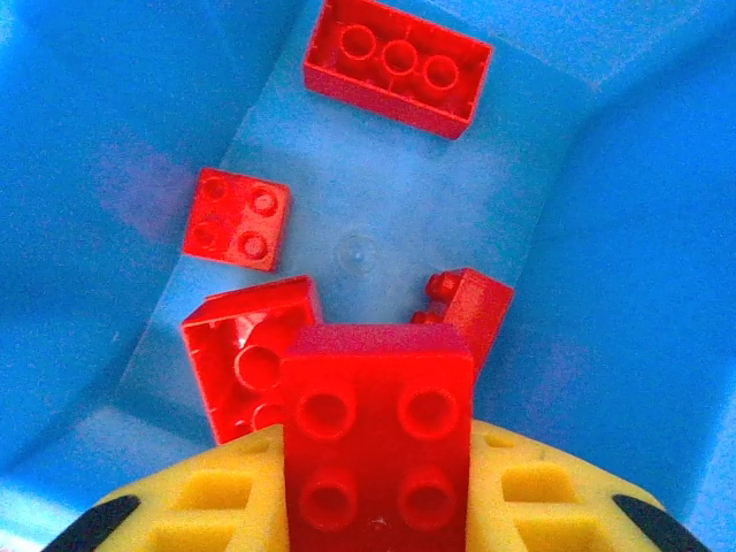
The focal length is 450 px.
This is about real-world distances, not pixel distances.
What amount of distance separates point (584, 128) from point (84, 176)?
182 millimetres

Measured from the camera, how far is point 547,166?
0.626 ft

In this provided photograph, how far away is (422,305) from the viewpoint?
0.598 feet

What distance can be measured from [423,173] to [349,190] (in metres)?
0.032

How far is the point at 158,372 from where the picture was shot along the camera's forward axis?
0.559 feet

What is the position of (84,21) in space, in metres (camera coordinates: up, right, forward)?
(0.046, -0.052, 0.081)

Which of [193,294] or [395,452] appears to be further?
[193,294]

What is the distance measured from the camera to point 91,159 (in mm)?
99

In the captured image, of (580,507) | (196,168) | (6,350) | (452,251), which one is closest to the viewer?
(580,507)

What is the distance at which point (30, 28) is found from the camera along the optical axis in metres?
0.072

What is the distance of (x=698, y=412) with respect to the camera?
0.083 metres

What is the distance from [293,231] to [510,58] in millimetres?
116

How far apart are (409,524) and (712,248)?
3.40 inches

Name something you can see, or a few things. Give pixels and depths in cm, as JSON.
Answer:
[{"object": "square red lego", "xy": [377, 443], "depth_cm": 6.5}]

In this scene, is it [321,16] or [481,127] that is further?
[481,127]

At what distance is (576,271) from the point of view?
0.479 ft

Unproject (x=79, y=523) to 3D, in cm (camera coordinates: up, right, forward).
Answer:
(-3.2, -3.7, 5.7)

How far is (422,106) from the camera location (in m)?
0.163
